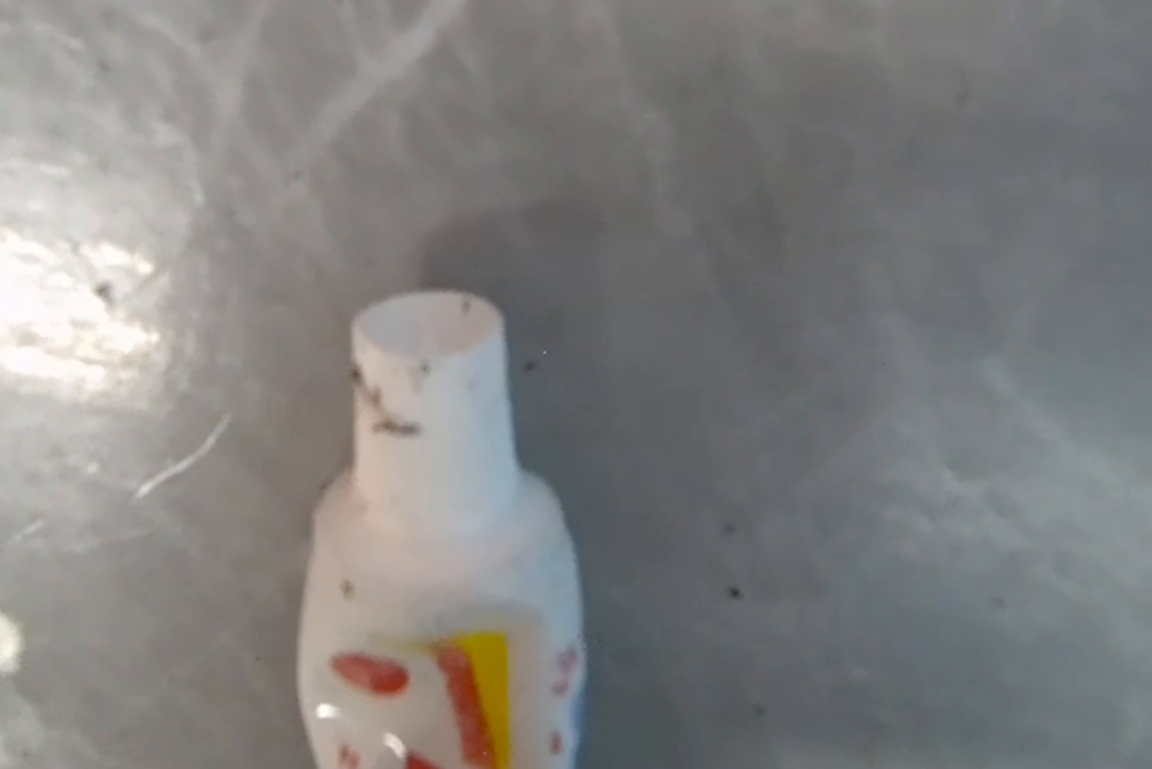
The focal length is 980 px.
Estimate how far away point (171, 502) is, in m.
0.08
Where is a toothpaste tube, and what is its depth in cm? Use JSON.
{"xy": [438, 626], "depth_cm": 7.0}
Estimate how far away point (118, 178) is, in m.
0.07
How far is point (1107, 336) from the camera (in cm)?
8.0
